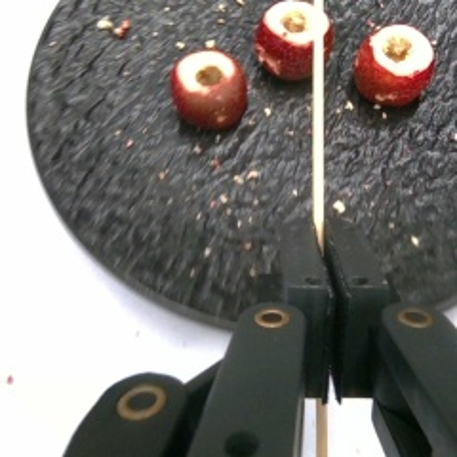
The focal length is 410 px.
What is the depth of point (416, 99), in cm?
17.3
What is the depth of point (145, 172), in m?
0.152
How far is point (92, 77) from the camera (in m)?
0.163
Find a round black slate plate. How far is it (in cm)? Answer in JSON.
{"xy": [446, 166], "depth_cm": 16.0}
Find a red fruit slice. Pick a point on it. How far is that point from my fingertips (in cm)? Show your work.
Where the fingertips would meet: pixel (309, 256), depth ≈ 11.4 cm
Red fruit slice: pixel (393, 67), depth ≈ 15.6 cm
Forward = object depth - fingertip depth = 15.6 - 11.4 = 4.2 cm
Right of the fingertips ≈ 3.5 cm
Down from the fingertips ≈ -6.8 cm
Straight-line distance = √(forward² + right² + down²) = √(4.2² + 3.5² + (-6.8)²) = 8.7 cm
